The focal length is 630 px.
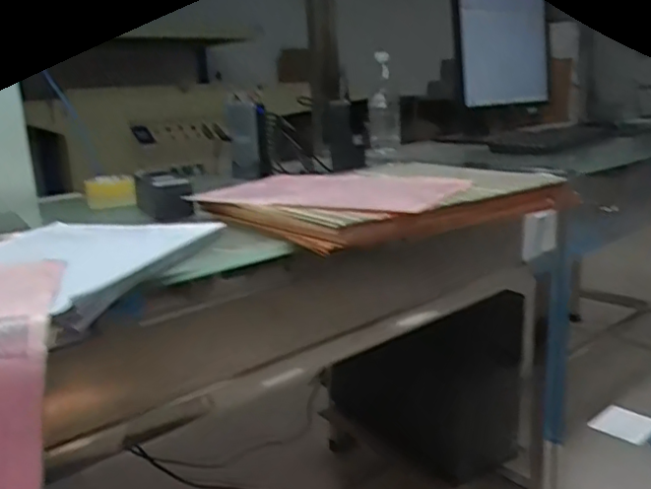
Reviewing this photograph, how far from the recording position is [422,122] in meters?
1.472

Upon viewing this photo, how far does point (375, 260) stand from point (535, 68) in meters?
1.058

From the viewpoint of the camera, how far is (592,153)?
1.553m

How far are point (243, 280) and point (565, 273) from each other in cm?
65.6

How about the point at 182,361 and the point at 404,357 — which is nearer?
the point at 182,361

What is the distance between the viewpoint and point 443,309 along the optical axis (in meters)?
0.882

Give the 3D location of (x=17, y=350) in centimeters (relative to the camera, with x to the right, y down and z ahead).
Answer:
(-21.3, 7.3, 43.2)

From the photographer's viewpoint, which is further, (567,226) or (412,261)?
(567,226)

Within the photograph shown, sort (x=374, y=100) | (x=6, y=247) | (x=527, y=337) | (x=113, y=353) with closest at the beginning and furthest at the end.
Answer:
(x=113, y=353)
(x=6, y=247)
(x=527, y=337)
(x=374, y=100)

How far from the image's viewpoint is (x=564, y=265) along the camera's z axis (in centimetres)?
105.0

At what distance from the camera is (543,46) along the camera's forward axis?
1.563 metres

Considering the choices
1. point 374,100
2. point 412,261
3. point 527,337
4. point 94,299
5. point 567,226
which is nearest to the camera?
point 94,299

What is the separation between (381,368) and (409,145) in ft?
1.757

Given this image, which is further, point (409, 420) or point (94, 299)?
point (409, 420)

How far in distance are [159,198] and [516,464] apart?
0.917m

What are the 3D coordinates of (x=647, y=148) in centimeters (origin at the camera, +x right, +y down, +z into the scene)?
(81.9, -24.4, 159.1)

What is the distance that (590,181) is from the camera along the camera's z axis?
1.023 meters

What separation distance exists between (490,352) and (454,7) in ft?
2.531

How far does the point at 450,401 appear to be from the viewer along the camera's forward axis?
1423mm

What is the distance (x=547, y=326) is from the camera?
3.461 ft

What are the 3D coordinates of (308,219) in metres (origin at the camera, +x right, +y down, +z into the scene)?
(-0.018, -0.027, 0.661)

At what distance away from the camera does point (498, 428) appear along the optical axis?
1.410 m

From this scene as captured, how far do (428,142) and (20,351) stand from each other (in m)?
1.233
